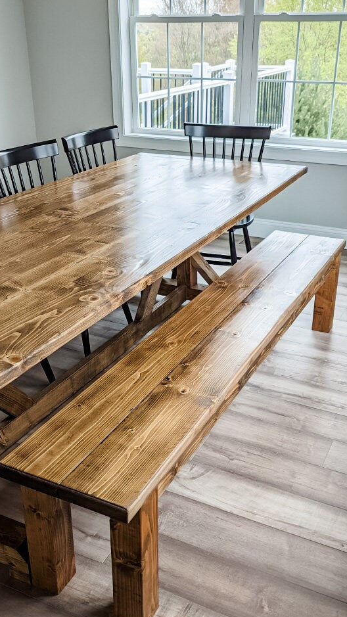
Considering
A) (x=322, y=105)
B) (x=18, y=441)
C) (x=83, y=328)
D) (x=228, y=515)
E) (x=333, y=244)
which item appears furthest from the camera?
(x=322, y=105)

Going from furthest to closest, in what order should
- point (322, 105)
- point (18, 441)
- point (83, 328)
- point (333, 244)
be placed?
1. point (322, 105)
2. point (333, 244)
3. point (18, 441)
4. point (83, 328)

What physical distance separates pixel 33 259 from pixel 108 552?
3.12 feet

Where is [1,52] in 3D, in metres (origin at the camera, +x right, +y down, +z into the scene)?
(-1.35, -2.01, 4.72)

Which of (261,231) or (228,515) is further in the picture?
(261,231)

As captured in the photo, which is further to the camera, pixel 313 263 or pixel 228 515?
pixel 313 263

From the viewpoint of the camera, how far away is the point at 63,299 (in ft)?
5.47

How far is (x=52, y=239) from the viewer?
2.15 meters

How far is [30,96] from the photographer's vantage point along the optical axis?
200 inches

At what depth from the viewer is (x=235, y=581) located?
1.69m

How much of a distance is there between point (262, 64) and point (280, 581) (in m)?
3.60

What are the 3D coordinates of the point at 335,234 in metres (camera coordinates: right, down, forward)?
(1.17, -0.54, 4.34)

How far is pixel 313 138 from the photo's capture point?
429cm

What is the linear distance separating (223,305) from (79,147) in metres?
1.51

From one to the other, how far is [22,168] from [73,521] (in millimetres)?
3957

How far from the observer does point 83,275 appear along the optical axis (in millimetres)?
1826

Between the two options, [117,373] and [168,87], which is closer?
[117,373]

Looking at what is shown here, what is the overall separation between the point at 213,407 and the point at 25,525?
586 millimetres

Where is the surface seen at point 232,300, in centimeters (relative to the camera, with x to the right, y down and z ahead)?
(23, -3, 231)

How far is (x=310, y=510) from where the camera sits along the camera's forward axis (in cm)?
195

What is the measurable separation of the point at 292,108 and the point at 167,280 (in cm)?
162

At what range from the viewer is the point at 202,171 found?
3.18 meters

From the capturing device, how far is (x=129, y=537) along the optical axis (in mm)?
1436
